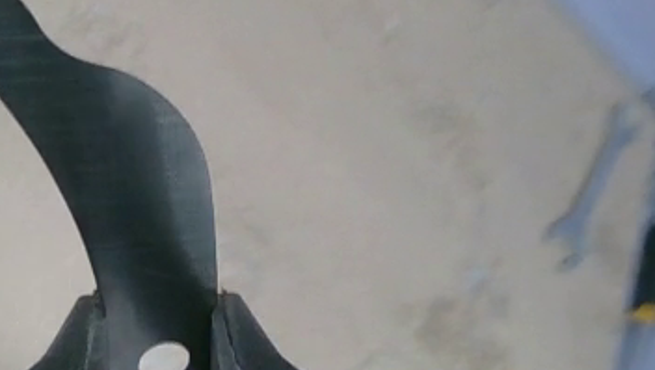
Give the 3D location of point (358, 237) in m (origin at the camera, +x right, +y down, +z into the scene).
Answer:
(0.016, 0.030, 0.489)

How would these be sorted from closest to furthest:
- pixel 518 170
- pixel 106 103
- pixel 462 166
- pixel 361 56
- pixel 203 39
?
pixel 106 103 < pixel 203 39 < pixel 361 56 < pixel 462 166 < pixel 518 170

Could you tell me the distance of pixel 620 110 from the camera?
710 mm

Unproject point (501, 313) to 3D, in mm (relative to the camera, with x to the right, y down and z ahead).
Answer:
(110, 83, 564)

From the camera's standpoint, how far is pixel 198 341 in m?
0.113

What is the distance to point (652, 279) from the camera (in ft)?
2.295

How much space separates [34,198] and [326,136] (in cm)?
18.9

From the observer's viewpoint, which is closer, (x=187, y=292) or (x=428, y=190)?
(x=187, y=292)

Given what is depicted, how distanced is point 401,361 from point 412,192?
0.104m

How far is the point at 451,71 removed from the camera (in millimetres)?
575

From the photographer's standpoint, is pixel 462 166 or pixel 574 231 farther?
pixel 574 231

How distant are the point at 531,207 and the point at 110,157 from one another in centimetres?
52.4

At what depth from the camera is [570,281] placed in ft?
2.035

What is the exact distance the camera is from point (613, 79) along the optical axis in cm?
71.1

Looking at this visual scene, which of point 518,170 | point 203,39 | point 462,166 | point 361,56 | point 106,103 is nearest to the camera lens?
point 106,103

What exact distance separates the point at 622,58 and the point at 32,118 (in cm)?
69.6

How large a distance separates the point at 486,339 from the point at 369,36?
0.208 m

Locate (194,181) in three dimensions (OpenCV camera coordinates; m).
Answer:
(-0.020, -0.001, 0.120)

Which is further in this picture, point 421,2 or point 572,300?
point 572,300

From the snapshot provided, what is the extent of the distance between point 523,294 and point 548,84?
0.166 metres

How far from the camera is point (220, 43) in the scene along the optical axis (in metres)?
0.444

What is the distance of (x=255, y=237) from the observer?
17.29 inches

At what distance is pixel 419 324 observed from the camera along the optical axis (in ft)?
1.679
